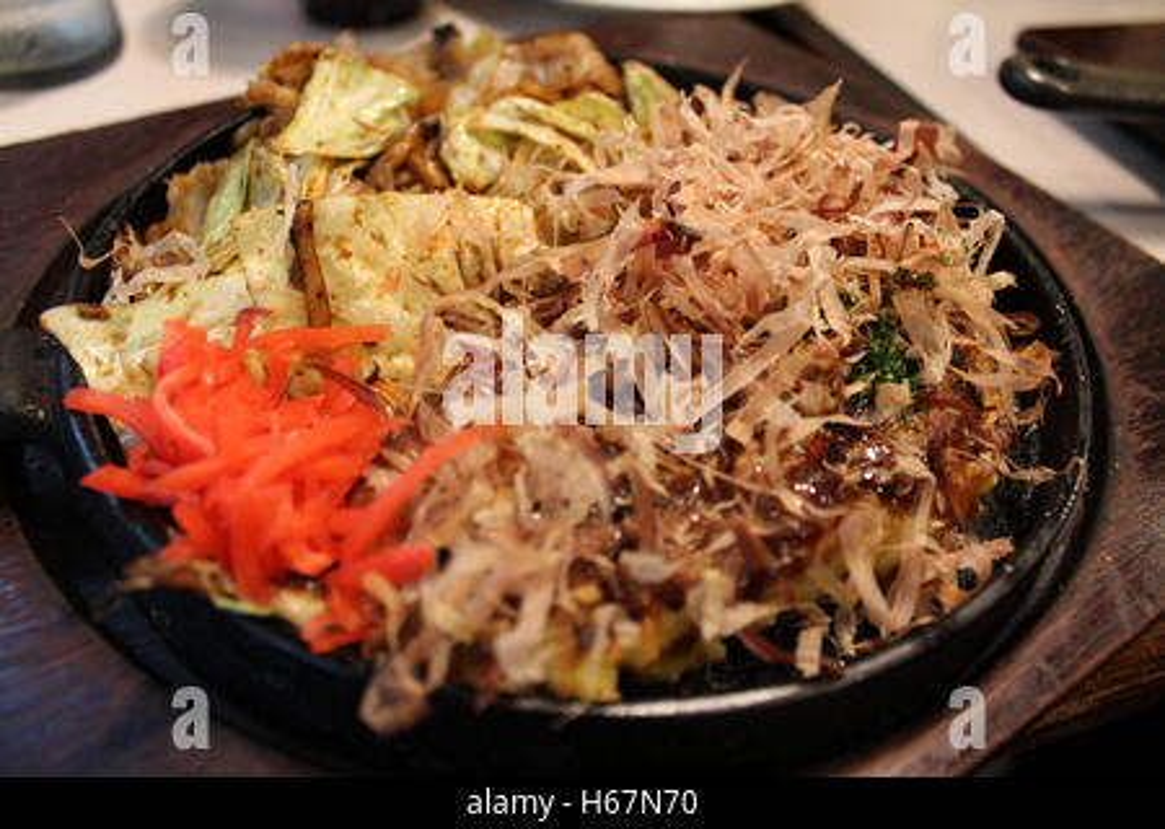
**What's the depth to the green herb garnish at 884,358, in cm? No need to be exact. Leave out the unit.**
33

